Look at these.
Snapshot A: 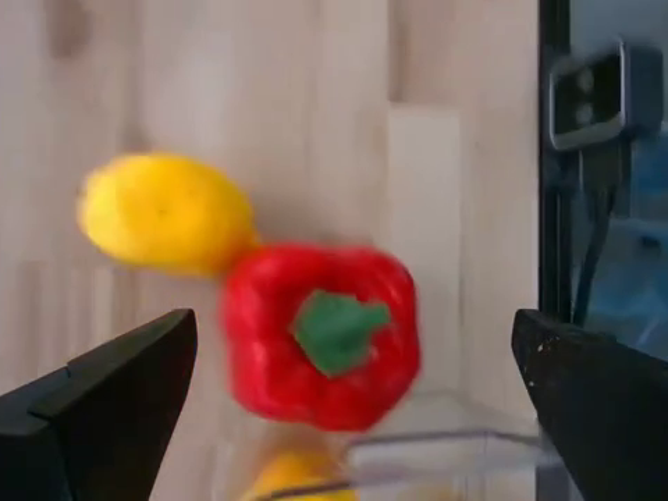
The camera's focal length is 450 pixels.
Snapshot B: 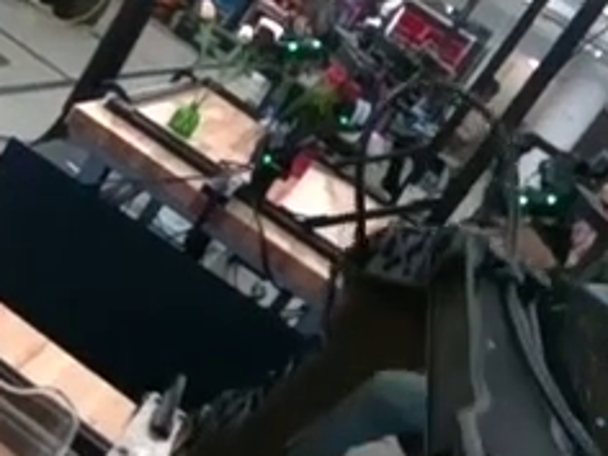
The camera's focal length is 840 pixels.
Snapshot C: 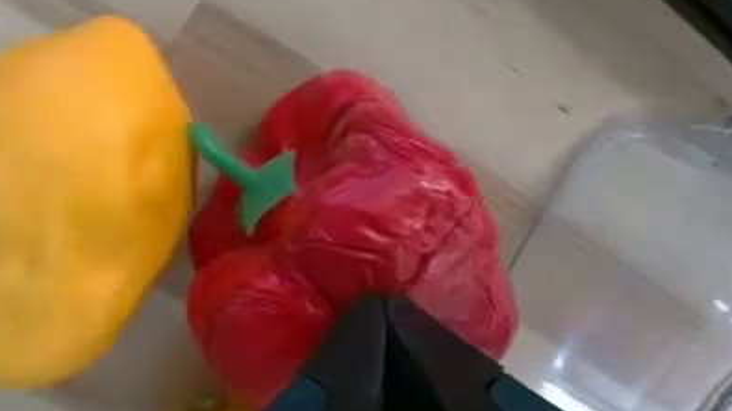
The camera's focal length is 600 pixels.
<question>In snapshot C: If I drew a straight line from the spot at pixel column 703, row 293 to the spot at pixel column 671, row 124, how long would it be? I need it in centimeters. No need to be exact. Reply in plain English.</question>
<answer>About 6 cm.</answer>
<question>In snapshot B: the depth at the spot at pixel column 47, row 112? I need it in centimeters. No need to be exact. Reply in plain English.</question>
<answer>That's 427 cm.</answer>
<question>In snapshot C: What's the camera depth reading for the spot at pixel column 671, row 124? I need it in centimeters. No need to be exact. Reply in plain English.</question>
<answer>That's 18 cm.</answer>
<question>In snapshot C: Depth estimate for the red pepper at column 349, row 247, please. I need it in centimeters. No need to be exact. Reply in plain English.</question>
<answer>It's roughly 11 cm from the lens.</answer>
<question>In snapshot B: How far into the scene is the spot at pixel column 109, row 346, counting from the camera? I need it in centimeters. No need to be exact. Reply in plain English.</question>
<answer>The camera is 179 cm from the spot at pixel column 109, row 346.</answer>
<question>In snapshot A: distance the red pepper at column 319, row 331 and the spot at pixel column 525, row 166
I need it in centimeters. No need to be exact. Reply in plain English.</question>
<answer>18 cm or so.</answer>
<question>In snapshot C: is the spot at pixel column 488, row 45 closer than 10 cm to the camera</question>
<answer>No</answer>
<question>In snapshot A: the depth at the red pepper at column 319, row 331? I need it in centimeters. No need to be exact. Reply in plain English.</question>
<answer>15 cm.</answer>
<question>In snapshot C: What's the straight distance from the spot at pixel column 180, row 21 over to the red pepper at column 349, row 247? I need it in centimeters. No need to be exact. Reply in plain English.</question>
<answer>It comes to 7 cm.</answer>
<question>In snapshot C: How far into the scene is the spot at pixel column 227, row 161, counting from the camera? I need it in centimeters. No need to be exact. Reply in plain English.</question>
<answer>Looks like 12 cm.</answer>
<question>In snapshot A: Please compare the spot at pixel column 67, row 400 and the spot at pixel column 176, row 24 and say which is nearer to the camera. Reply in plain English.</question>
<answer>Going with the spot at pixel column 67, row 400.</answer>
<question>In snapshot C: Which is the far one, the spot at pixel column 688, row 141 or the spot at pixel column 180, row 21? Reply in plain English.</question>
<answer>My answer is the spot at pixel column 688, row 141.</answer>
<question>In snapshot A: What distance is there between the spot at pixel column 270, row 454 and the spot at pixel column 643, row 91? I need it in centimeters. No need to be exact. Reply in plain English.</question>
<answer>Looks like 25 cm.</answer>
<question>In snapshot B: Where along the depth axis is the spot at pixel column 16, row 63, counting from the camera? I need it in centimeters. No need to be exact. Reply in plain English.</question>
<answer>Approximately 462 cm.</answer>
